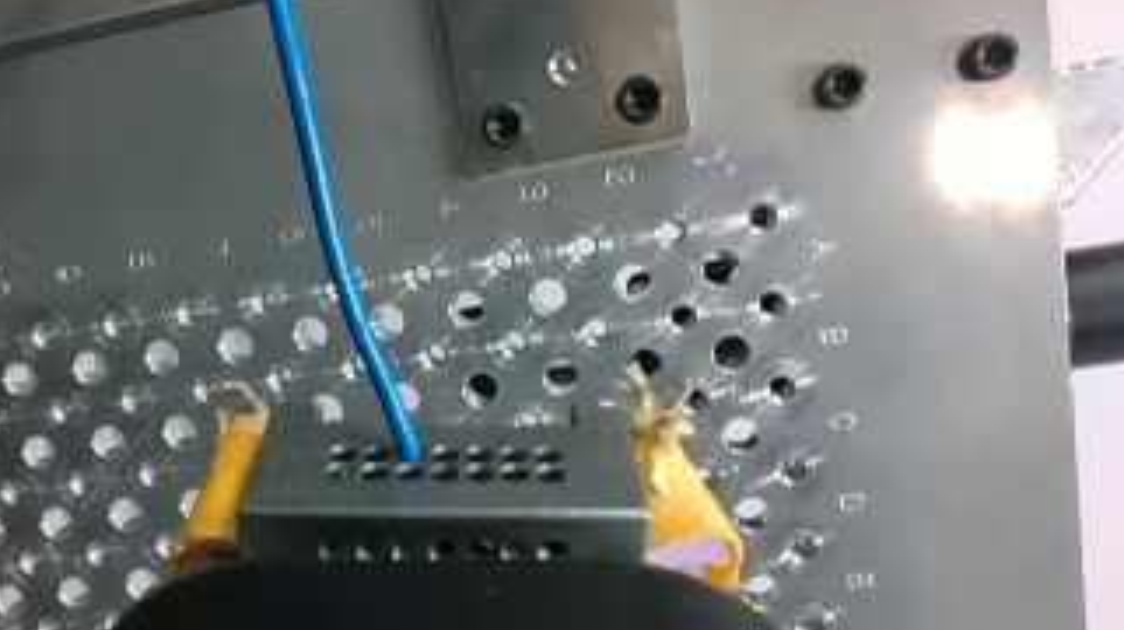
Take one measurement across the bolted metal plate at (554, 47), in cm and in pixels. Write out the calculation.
Real span ≈ 5.0 cm
Edges: (451, 67), (677, 42)
Span in the image = sqrt((677 - 451)^2 + (67 - 42)^2) = 227 px
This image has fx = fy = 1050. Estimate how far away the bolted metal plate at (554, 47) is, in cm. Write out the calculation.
Distance = focal length * real span / span in the image = 1050 * 5.0 / 227 = 23.1 cm
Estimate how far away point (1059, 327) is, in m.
0.234
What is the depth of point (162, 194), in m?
0.261
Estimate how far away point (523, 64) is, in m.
0.237
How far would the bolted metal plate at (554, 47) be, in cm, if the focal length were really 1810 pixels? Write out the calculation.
Distance = focal length * real span / span in the image = 1810 * 5.0 / 227 = 39.9 cm
